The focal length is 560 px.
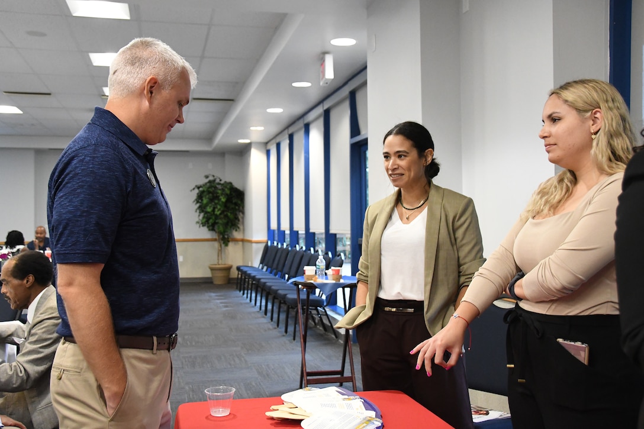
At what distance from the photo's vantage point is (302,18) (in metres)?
4.63

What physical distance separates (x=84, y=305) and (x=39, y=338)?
1303 mm

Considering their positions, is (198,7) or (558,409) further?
(198,7)

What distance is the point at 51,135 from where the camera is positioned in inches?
464

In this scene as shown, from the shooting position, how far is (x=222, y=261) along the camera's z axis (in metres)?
13.4

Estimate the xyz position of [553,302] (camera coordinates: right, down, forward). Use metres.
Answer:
(0.58, 0.22, 1.40)

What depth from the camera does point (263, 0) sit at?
419cm

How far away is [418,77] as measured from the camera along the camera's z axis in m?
3.61

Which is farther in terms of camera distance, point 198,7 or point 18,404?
point 198,7

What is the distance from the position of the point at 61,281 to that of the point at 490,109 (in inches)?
107

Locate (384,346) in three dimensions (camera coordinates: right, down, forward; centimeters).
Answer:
(24, 51, 217)

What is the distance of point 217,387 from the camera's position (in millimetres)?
1716

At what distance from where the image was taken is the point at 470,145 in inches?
140

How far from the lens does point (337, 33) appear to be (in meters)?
4.94

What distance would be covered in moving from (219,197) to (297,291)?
8.34 m

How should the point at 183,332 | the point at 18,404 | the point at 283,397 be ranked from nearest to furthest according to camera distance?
the point at 283,397 < the point at 18,404 < the point at 183,332

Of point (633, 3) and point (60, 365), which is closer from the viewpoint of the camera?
point (60, 365)

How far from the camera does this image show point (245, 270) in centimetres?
1027

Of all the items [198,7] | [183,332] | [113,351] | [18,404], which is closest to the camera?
[113,351]

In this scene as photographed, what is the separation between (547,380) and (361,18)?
3771mm

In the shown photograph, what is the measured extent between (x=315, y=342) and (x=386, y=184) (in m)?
2.98

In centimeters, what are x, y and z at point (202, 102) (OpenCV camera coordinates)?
(-185, -173, 871)

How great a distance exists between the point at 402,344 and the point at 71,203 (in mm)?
1351
